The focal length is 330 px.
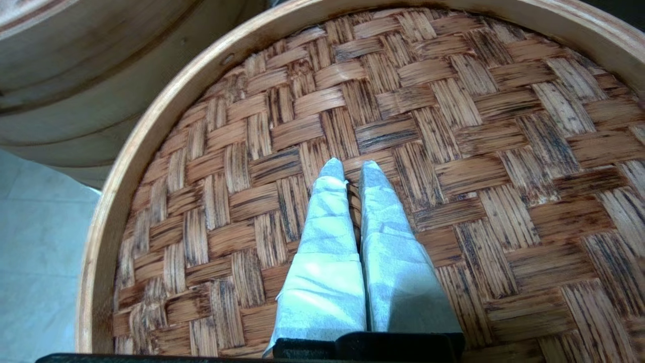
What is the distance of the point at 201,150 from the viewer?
6.31 inches

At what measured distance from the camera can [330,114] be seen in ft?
0.49

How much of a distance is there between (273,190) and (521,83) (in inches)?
4.46

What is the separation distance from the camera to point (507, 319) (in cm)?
10.8

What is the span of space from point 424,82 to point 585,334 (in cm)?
10.9

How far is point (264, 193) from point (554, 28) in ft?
0.45

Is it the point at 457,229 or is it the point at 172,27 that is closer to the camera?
the point at 457,229

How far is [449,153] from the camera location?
132 mm

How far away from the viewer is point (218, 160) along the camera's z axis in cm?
15.6

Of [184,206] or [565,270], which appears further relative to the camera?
[184,206]

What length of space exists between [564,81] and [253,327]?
0.15 meters

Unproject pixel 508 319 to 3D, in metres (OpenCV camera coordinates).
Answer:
(0.061, 0.044, 0.108)

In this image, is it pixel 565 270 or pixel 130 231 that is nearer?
pixel 565 270

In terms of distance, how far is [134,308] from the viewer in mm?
139

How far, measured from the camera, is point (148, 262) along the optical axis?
0.478ft

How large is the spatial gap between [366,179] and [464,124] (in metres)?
0.05

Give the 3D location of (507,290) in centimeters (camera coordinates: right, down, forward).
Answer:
(6.3, 3.5, 11.1)

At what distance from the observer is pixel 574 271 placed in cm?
10.9

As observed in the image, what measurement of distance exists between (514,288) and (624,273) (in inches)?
1.34

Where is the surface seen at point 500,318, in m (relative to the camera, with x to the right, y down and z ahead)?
(0.059, 0.044, 0.108)

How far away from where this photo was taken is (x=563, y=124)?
12.5 cm
